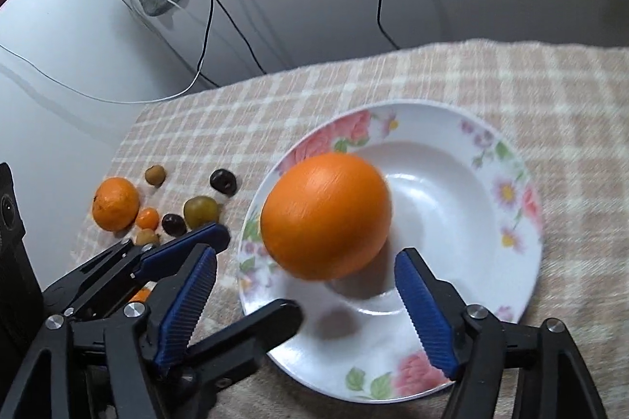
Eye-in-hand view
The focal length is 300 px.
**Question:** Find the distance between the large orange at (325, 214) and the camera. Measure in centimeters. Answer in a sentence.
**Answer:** Looking through the camera, the large orange at (325, 214) is about 12.9 centimeters away.

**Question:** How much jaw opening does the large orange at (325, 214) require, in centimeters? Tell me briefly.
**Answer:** Measured across, the large orange at (325, 214) comes to 6.2 centimeters.

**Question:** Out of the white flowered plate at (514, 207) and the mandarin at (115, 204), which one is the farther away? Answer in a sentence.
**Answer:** Seen from the camera, of the white flowered plate at (514, 207) and the mandarin at (115, 204) the further one is the mandarin.

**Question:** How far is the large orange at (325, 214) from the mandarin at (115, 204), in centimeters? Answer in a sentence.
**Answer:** From the large orange at (325, 214) to the mandarin at (115, 204) it is 30.1 centimeters.

